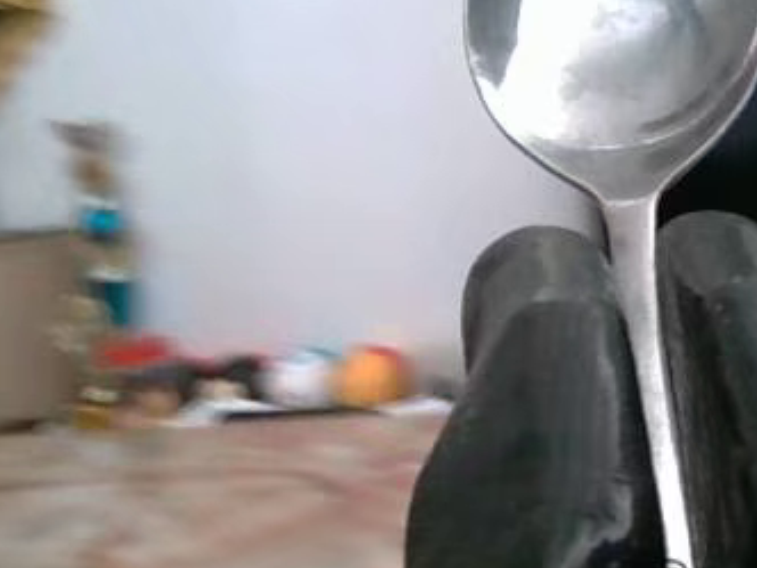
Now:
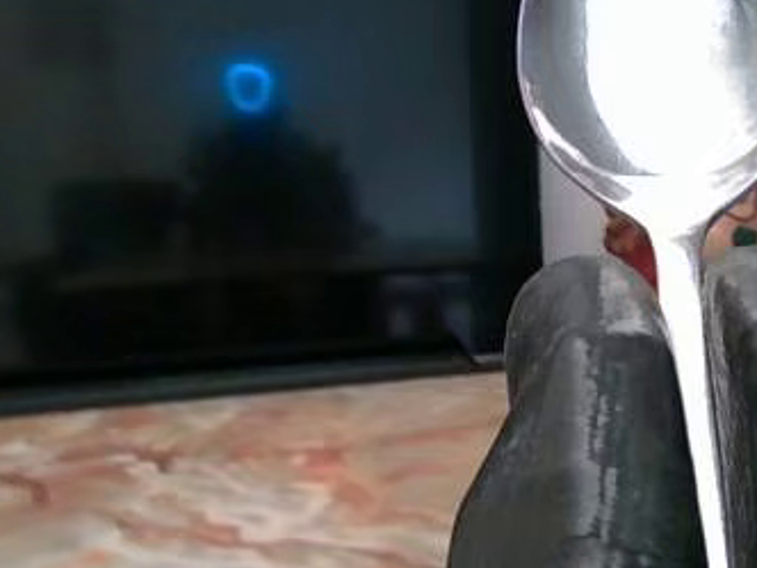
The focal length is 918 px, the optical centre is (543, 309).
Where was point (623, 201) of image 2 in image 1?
moved
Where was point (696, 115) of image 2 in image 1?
moved
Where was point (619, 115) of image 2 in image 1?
moved
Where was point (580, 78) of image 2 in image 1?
moved
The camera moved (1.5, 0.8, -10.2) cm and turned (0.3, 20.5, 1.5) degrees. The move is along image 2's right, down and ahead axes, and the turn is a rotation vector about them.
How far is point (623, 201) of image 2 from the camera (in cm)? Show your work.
Match in image 1: it moved, so can't triangulate
Depth ≈ 11.6 cm
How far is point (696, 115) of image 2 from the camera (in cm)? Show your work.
Match in image 1: it moved, so can't triangulate
Depth ≈ 11.6 cm
